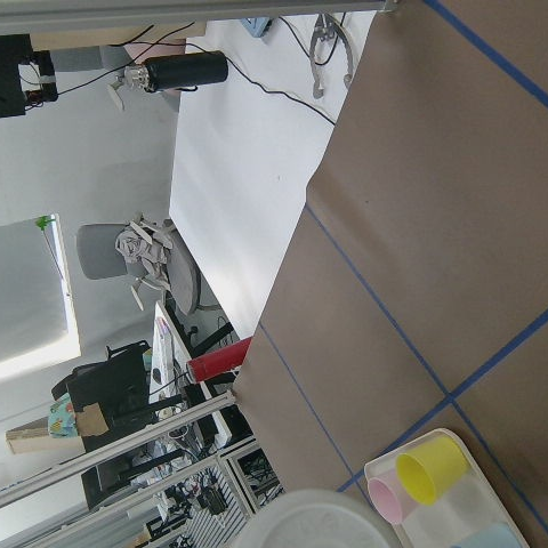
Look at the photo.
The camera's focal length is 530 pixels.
The longest visible dimension of the cup near column 434, row 465 is 9.6 cm.
